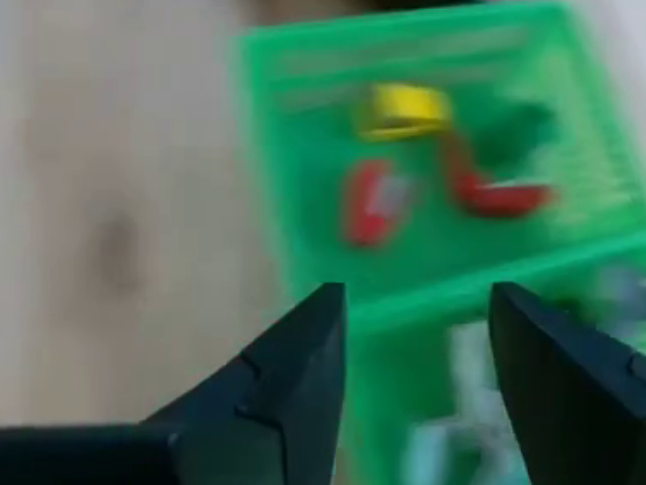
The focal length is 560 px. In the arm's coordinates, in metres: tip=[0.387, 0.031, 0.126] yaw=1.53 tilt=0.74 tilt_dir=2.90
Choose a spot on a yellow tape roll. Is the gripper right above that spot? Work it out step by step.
Yellow tape roll: pixel (405, 108)
Spot straight below the gripper: (342, 364)
Gap right in the image ≈ 0.023 m
Gap up in the image ≈ 0.109 m
Image right, in the arm's axes = (cos(yaw), sin(yaw)) = (cos(1.53), sin(1.53)) = (0.041, 0.999)
Image up, in the arm's axes = (-sin(yaw), cos(yaw)) = (-0.999, 0.041)
Move = gap right × image right + gap up × image up = 0.023 × (0.041, 0.999) + 0.109 × (-0.999, 0.041) = (-0.108, 0.027) m
Target = tip + move = (0.387, 0.031) + (-0.108, 0.027) = (0.279, 0.058) m
Distance to move = √((-0.108)² + 0.027²) = 0.111 m
Lined up (within 0.02 m)? 0.111 ≥ 0.02, so no
